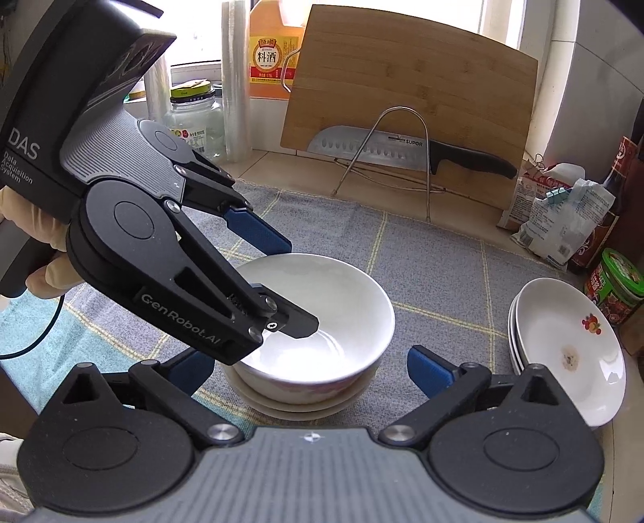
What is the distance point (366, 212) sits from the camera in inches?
15.80

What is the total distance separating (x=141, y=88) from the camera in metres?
0.54

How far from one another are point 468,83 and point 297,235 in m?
0.32

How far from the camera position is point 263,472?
45 mm

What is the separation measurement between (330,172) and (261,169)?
11.6cm

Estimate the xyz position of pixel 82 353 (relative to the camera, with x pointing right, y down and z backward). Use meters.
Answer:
(-0.223, 0.075, -0.222)

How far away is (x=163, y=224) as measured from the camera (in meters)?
0.10

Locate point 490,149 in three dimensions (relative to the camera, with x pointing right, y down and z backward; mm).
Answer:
(247, -175, -333)

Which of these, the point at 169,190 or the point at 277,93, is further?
the point at 277,93

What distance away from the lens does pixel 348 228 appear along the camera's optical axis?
37.1cm

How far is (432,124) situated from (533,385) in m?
0.38

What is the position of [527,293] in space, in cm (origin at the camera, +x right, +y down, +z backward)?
(22.8, 1.9, -25.5)

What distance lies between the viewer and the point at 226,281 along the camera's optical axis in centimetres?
11.6

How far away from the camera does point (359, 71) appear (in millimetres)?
345

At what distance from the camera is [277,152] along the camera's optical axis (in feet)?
1.75

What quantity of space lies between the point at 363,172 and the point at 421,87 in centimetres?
18.6

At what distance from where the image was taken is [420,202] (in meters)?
0.43

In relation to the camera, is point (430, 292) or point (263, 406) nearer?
point (263, 406)

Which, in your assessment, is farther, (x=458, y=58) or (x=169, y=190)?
(x=458, y=58)

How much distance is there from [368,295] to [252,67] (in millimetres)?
480

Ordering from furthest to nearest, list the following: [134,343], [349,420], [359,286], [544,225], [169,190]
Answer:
[544,225] → [134,343] → [349,420] → [359,286] → [169,190]

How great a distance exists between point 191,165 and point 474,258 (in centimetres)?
34.6

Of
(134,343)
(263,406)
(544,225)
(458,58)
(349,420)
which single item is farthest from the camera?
(544,225)
